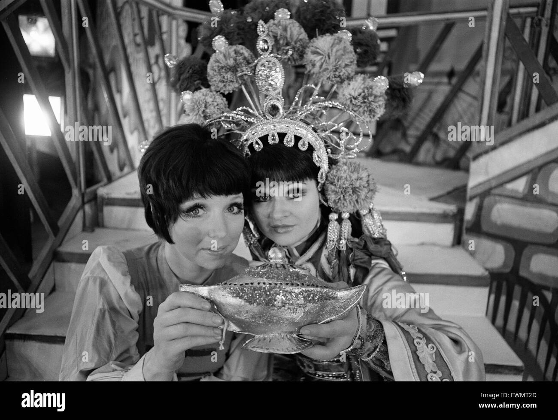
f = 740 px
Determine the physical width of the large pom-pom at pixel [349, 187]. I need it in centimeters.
9.0
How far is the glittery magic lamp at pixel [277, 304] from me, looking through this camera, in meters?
1.032
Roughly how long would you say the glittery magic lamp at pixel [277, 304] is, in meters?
0.252
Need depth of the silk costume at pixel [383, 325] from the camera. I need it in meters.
1.192
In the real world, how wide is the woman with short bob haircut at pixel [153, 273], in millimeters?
399
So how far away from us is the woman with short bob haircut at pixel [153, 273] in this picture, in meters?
1.218
